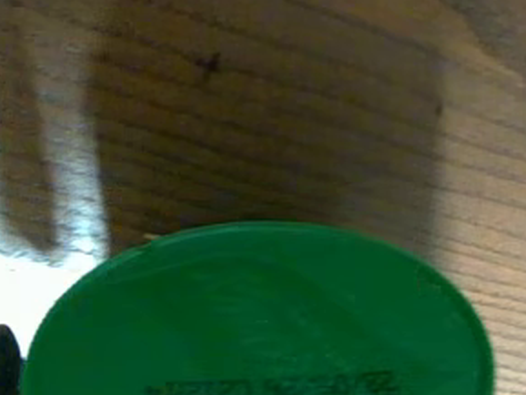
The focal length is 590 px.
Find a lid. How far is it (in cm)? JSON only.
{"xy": [263, 354], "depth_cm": 8.0}
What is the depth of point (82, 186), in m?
0.109
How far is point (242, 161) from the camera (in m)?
0.114
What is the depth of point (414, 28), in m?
0.112
